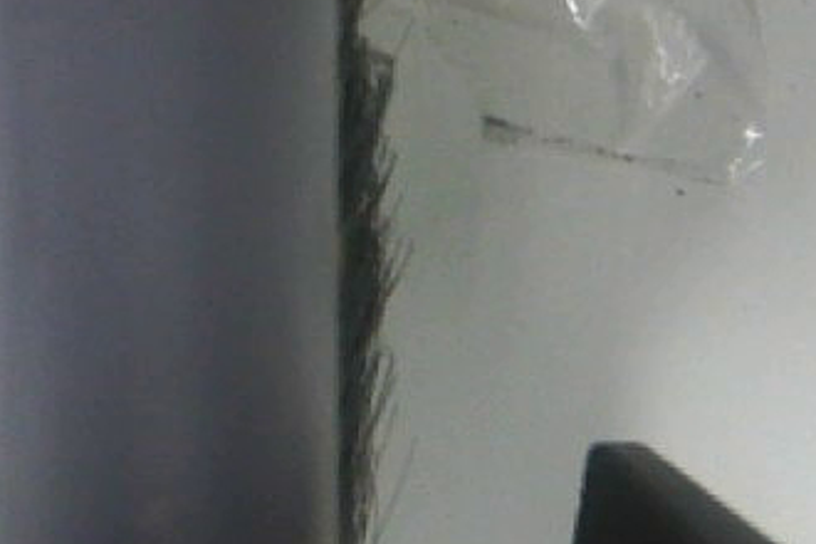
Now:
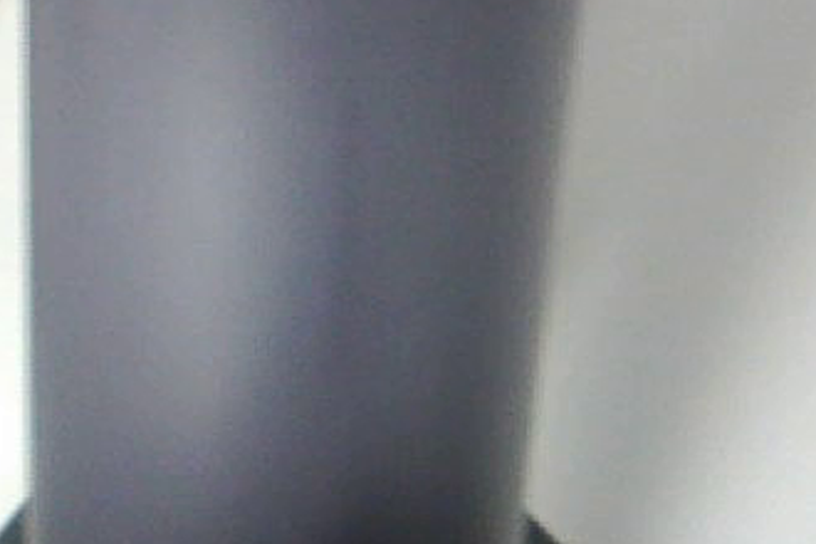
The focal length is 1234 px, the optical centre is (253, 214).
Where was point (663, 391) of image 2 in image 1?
out of view
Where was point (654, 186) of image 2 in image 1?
out of view
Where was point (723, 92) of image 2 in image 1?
out of view
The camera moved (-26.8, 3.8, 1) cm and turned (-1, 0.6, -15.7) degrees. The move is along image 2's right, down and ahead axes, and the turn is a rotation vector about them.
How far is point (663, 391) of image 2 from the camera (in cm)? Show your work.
In image 1: out of view, so can't triangulate
Depth by eye ≈ 21.1 cm
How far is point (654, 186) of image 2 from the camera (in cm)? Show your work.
In image 1: out of view, so can't triangulate
Depth by eye ≈ 20.2 cm
